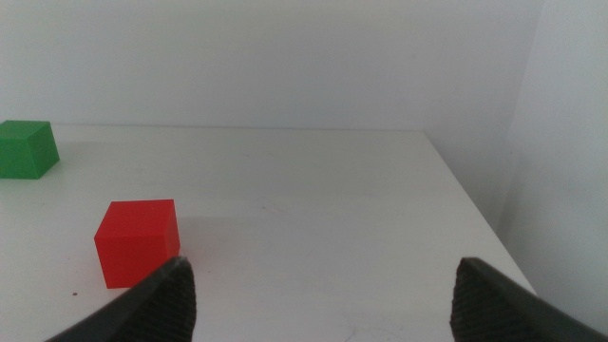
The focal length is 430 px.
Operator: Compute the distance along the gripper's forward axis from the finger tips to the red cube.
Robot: 19.1 centimetres from the fingertips.
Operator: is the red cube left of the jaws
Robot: Yes
